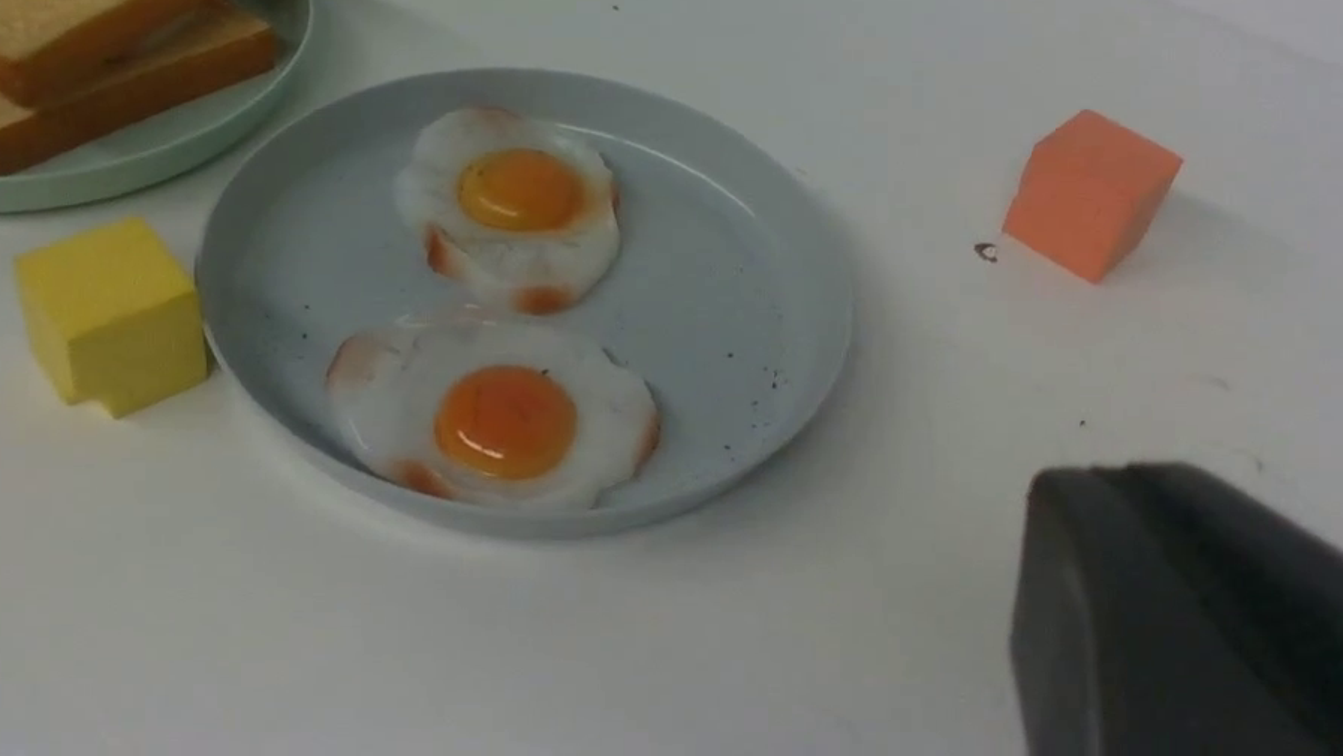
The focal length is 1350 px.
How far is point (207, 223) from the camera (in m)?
0.38
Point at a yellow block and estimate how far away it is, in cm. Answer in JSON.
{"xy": [110, 301], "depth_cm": 33.9}
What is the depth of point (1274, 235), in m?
0.46
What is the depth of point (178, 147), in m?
0.41
